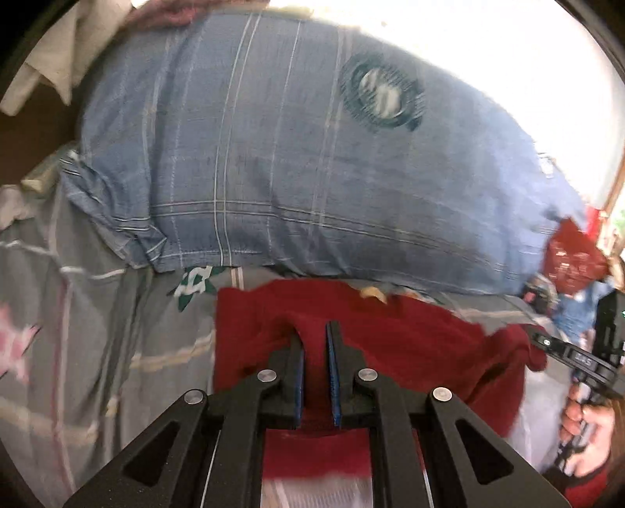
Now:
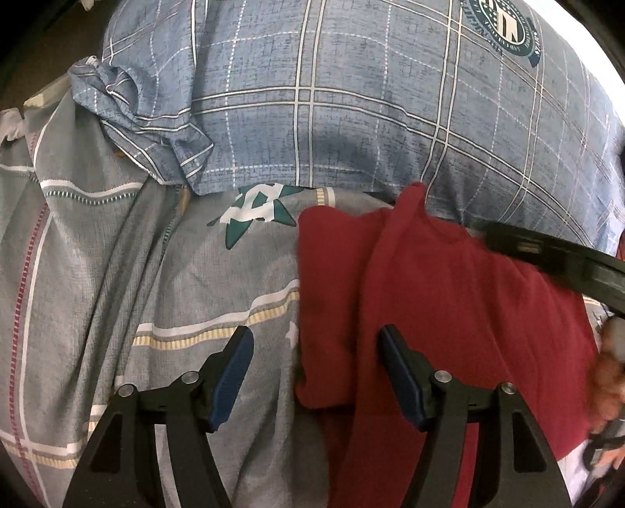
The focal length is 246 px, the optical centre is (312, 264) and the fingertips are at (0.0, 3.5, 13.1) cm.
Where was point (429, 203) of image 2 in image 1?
[317, 265]
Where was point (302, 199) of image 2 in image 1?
[222, 277]
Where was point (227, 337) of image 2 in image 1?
[183, 362]
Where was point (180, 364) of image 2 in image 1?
[157, 378]
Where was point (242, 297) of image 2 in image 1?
[189, 339]
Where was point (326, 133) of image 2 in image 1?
[235, 231]
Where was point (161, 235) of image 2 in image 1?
[140, 301]
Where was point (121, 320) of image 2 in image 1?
[122, 353]
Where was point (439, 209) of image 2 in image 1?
[327, 268]
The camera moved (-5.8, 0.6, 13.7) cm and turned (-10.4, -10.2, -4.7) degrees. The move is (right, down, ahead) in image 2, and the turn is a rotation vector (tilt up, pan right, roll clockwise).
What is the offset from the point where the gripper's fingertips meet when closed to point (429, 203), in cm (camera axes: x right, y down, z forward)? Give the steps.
Match in image 1: (317, 265)
Lens distortion: too large to triangulate
Depth by eye: about 26.2 cm
Right of the camera: about 13.9 cm
Down from the camera: about -7.3 cm
Offset = (right, down, depth) - fingertips = (13.9, -7.3, 26.2) - (0.0, 3.5, 13.1) = (13.9, -10.8, 13.1) cm
Is that point where the fingertips would close? no
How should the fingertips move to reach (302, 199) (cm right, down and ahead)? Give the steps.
Match in image 1: (222, 277)
Lens distortion: too large to triangulate
Depth by eye: about 22.7 cm
Right of the camera: about -1.0 cm
Down from the camera: about -6.2 cm
Offset = (right, down, depth) - fingertips = (-1.0, -6.2, 22.7) - (0.0, 3.5, 13.1) = (-1.0, -9.7, 9.6) cm
Is that point where the fingertips would close? no
